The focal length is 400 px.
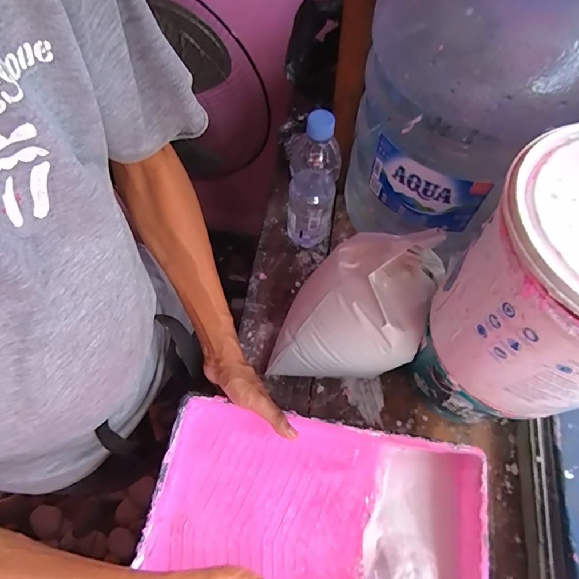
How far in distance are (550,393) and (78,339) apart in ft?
1.22

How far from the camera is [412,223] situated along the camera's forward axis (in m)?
0.53

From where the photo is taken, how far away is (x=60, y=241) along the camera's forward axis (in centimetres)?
27.9

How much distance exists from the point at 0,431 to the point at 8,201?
173 millimetres

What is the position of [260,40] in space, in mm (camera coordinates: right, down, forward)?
(-59, -509, 816)

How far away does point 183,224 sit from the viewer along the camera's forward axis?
0.41 meters

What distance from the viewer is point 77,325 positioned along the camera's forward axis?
1.000 feet

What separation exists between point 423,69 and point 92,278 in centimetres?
33.4

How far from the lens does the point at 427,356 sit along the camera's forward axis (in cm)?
46.7

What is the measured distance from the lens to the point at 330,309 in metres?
0.52

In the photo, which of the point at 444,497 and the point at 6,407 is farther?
the point at 444,497

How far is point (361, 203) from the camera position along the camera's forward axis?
1.960ft

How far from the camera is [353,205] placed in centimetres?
62.9

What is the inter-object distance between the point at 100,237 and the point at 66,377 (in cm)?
11.1

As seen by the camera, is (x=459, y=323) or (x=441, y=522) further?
(x=441, y=522)

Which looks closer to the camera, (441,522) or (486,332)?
(486,332)

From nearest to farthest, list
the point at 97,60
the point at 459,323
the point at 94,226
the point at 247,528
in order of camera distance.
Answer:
1. the point at 97,60
2. the point at 94,226
3. the point at 459,323
4. the point at 247,528

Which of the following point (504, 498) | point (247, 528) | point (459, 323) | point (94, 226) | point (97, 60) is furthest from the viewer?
point (504, 498)

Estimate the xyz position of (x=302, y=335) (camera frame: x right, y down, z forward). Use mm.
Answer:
(18, 63, 543)

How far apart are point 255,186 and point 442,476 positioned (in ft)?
3.65

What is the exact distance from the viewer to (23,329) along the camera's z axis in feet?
0.87

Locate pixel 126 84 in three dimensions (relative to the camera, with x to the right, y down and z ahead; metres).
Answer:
(-0.120, -0.151, 0.293)

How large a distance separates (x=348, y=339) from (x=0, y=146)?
401 millimetres
